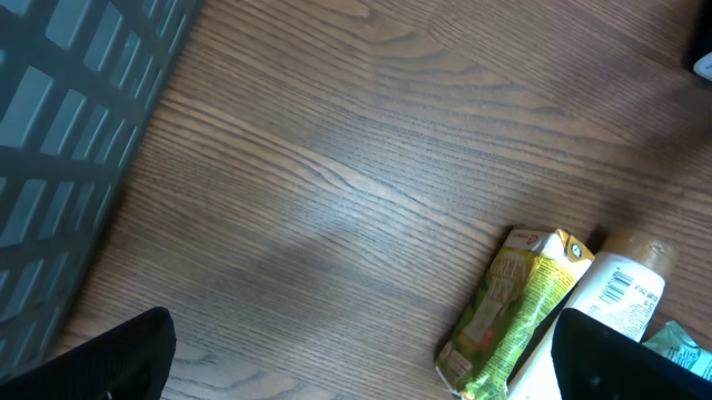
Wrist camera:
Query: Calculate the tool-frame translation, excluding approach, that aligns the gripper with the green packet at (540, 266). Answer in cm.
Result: Right: 12.3 cm / down: 7.4 cm.
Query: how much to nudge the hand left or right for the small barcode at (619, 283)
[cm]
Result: Right: 19.6 cm.
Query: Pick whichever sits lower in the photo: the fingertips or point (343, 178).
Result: The fingertips.
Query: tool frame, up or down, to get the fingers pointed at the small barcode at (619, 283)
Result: Down.
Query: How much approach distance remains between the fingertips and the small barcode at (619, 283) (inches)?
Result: 5.6 in.
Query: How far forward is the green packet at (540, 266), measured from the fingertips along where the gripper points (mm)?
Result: 128 mm.
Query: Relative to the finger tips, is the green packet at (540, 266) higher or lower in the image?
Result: Higher.
